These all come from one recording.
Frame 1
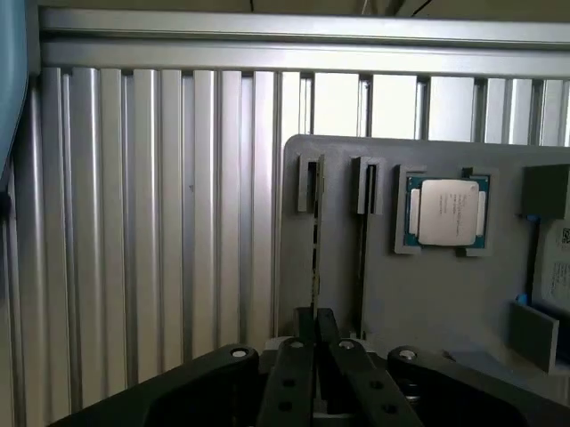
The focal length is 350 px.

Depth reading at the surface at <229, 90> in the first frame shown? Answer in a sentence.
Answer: The surface at <229, 90> in the first frame shown sits about 0.235 m away.
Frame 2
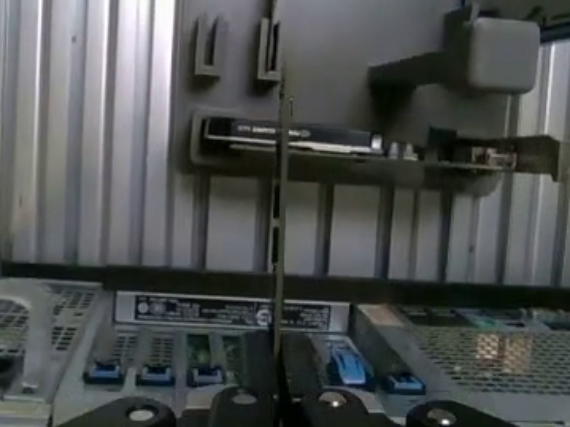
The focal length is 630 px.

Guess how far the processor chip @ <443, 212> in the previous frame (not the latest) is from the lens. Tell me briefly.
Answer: Around 0.222 m.
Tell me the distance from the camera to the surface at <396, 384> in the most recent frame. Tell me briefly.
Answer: About 0.264 m from the camera.
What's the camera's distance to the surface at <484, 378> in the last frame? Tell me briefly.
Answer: 0.289 m, roughly.
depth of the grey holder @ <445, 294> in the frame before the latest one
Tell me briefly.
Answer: Somewhere near 0.240 m.
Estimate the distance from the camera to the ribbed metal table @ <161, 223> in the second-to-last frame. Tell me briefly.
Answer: Roughly 0.241 m from the viewpoint.
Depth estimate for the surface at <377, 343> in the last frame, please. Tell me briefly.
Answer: The depth is 0.336 m.
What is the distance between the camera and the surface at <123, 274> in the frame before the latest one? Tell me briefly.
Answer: Approximately 0.242 m.
